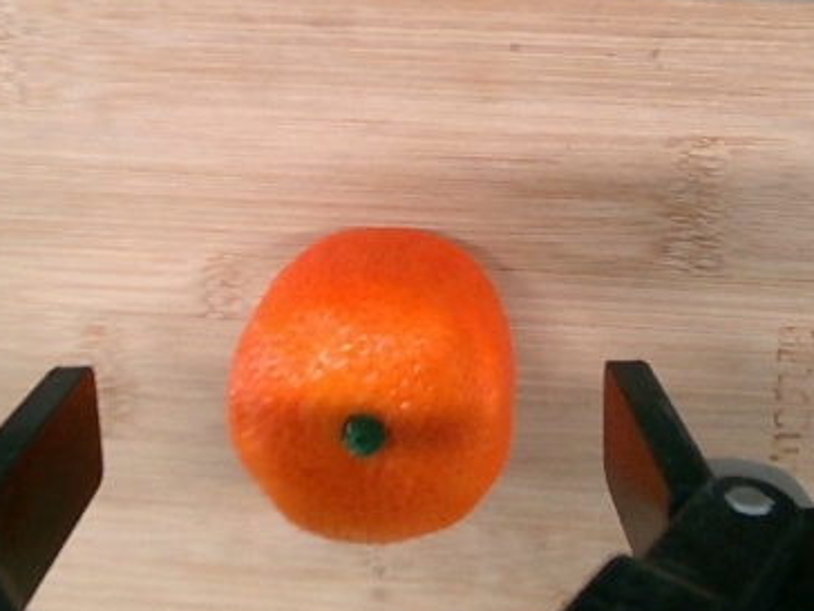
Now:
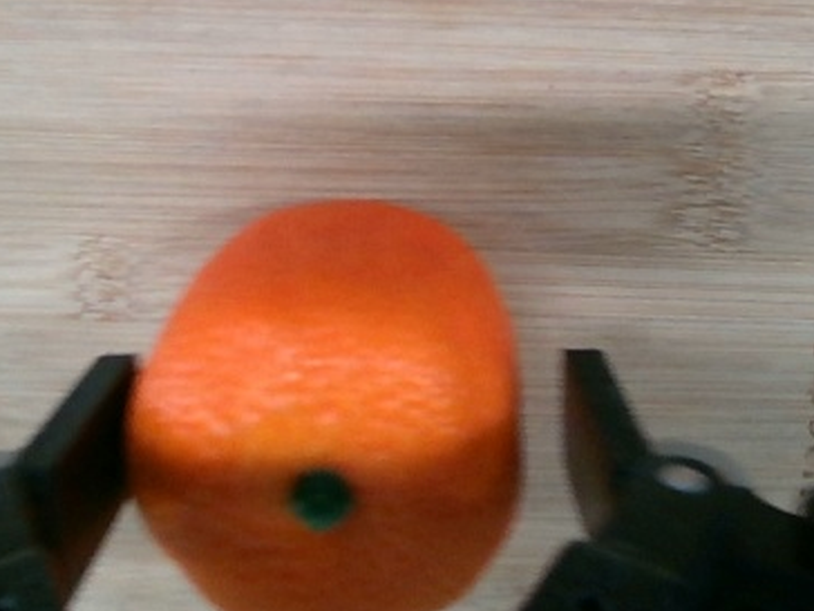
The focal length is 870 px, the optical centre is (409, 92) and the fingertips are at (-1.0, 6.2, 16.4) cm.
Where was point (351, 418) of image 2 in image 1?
[386, 378]
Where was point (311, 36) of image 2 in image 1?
[387, 106]
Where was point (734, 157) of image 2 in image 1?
[710, 203]
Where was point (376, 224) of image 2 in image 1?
[409, 244]
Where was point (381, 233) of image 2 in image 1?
[412, 251]
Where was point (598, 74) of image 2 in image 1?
[603, 138]
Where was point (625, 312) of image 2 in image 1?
[625, 322]
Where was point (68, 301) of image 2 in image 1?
[197, 303]
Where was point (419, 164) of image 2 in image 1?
[466, 203]
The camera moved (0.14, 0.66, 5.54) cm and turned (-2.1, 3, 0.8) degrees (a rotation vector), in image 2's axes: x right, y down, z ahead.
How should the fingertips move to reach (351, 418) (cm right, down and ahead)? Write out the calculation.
In image 1: (386, 378)
Lens distortion: small
Corrected for the turn = (386, 378) rotated by (2.1, -3, -0.8) degrees = (345, 344)
Shift in y = 344 - 418 = -74 px
Pixels from centre = 344 - 92 = 252 px
Depth = (focal length * move down - pixels from centre * move ahead) / shift = (870 * 0.66 - 252 * 5.54) / (-74) = (574.2 - 1396.08) / (-74) = -821.88 / (-74) = 11.1 cm
Right of the camera = (x - centre x) * depth / focal length = (351 - 409) * 11.1 / 870 = -0.7 cm
Down from the camera = (y - centre y) * depth / focal length = (418 - 92) * 11.1 / 870 = 4.2 cm
From the fingertips = (right, down, depth) - fingertips = (-0.7, 4.2, 11.1) - (-1.0, 6.2, 16.4) = (0.3, -2.0, -5.3) cm
Is that point where the fingertips would close? no
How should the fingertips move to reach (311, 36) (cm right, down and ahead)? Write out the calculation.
In image 1: (387, 106)
Lens distortion: small
Corrected for the turn = (387, 106) rotated by (2.1, -3, -0.8) degrees = (341, 75)
Shift in y = 75 - 36 = 39 px
Pixels from centre = 75 - 92 = -17 px
Depth = (focal length * move down - pixels from centre * move ahead) / shift = (870 * 0.66 - (-17) * 5.54) / 39 = (574.2 - (-94.18)) / 39 = 668.38 / 39 = 17.1 cm
Right of the camera = (x - centre x) * depth / focal length = (311 - 409) * 17.1 / 870 = -1.9 cm
Down from the camera = (y - centre y) * depth / focal length = (36 - 92) * 17.1 / 870 = -1.1 cm
From the fingertips = (right, down, depth) - fingertips = (-1.9, -1.1, 17.1) - (-1.0, 6.2, 16.4) = (-0.9, -7.3, 0.7) cm
Is that point where the fingertips would close? no
